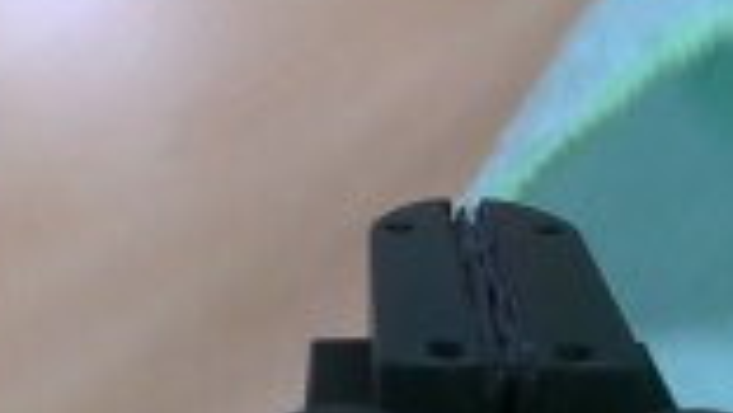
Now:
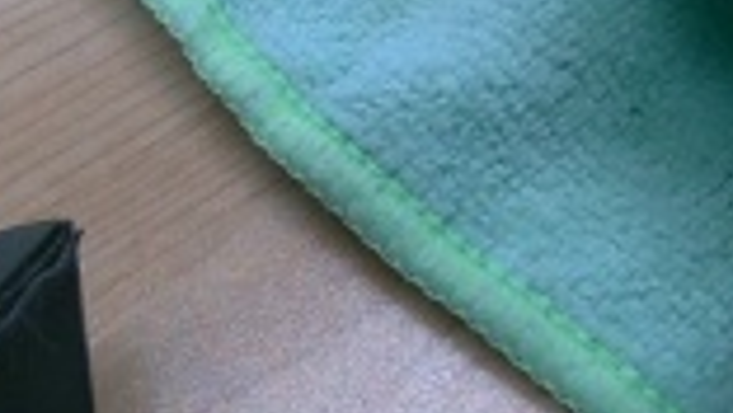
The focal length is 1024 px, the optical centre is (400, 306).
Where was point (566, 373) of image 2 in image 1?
out of view
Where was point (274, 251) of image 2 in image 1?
out of view
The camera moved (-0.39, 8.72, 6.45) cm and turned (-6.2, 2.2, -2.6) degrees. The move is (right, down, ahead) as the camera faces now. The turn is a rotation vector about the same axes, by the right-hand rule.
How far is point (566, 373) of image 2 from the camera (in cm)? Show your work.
Same point in image 1: out of view, so can't triangulate
Depth by eye ≈ 9.6 cm
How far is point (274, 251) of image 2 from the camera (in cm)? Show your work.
Same point in image 1: out of view, so can't triangulate
Depth by eye ≈ 11.3 cm
